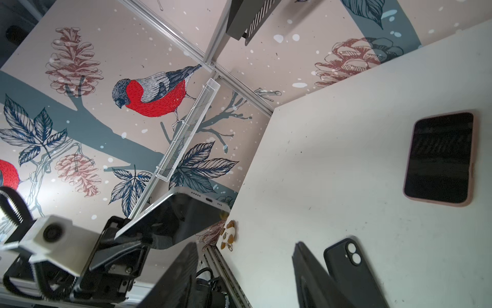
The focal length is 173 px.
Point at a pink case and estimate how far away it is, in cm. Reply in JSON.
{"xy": [439, 159], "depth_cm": 28.1}
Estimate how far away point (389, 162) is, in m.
0.349
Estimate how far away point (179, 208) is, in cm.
17.2
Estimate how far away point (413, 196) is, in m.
0.287
